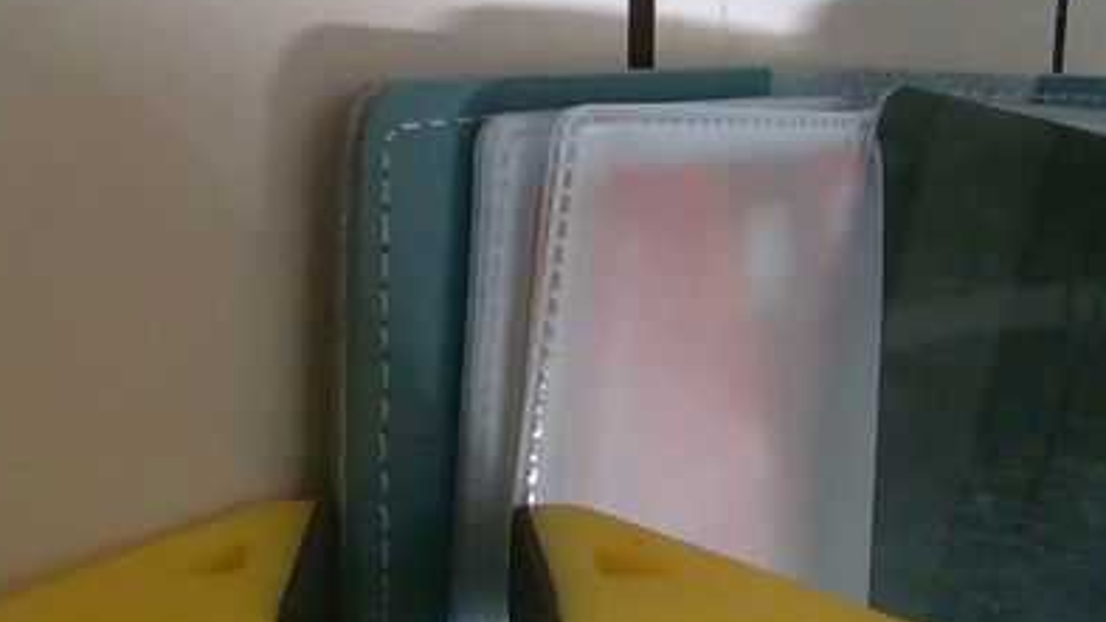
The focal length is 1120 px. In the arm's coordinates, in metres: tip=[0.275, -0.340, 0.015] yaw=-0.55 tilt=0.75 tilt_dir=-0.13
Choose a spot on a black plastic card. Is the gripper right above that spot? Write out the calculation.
Black plastic card: pixel (1098, 302)
Where the gripper would land: (425, 552)
Error right in the picture ≈ 0.074 m
Error up in the picture ≈ 0.013 m
Picture right, in the arm's axes = (cos(yaw), sin(yaw)) = (cos(-0.55), sin(-0.55)) = (0.853, -0.523)
Picture up, in the arm's axes = (-sin(yaw), cos(yaw)) = (0.523, 0.853)
Move = error right * picture right + error up * picture up = 0.074 * (0.853, -0.523) + 0.013 * (0.523, 0.853) = (0.070, -0.028) m
New position = tip + move = (0.275, -0.340) + (0.070, -0.028) = (0.345, -0.368) m
Distance to move = sqrt(0.070^2 + (-0.028)^2) = 0.075 m
Lined up (within 0.02 m)? 0.075 >= 0.02, so no
